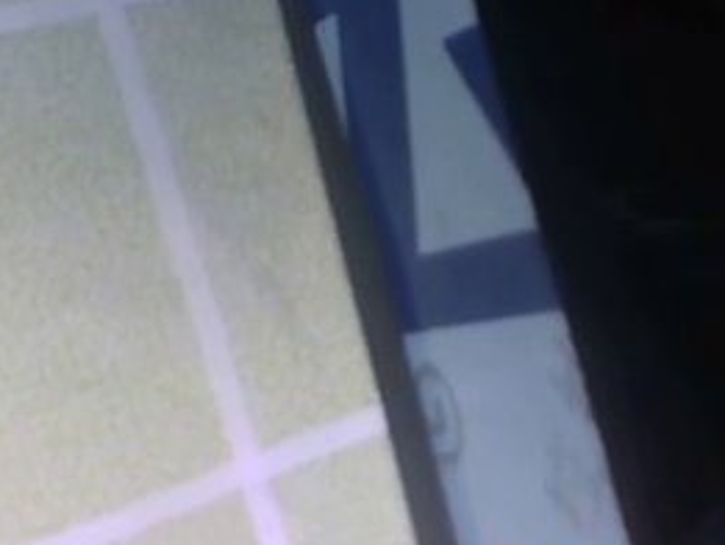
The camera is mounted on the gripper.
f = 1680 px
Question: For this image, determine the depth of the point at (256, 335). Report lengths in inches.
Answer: Around 6.6in.

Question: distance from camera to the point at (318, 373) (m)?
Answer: Somewhere near 0.169m.

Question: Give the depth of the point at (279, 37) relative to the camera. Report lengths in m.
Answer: Roughly 0.171m.

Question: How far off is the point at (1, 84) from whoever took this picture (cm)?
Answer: I'd estimate 16.0cm.

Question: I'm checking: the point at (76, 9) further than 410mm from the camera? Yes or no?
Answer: No

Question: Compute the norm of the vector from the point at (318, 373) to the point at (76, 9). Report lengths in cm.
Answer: My estimate is 4.3cm.

